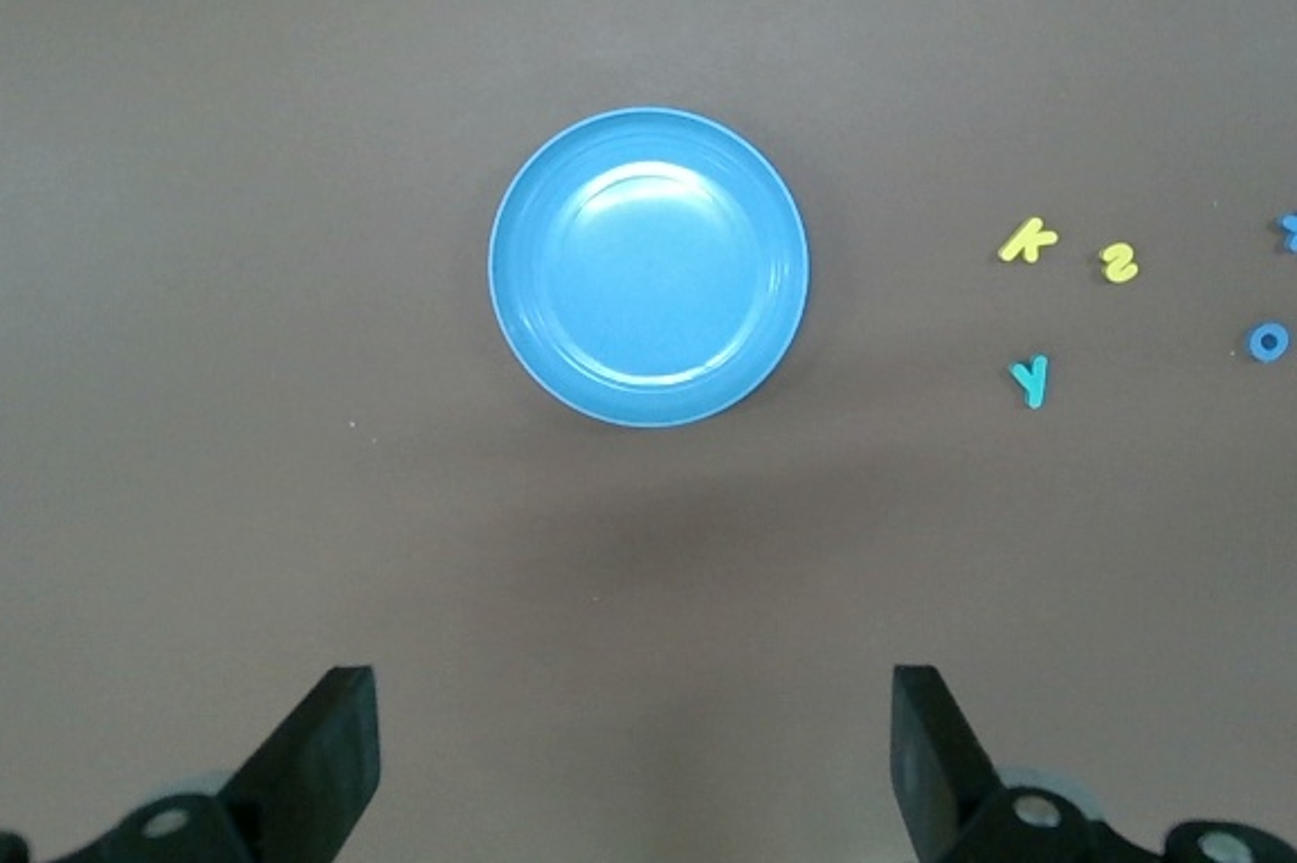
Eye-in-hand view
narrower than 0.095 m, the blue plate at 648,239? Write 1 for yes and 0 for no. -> 0
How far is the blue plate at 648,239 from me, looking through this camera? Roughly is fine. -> Roughly 22 in.
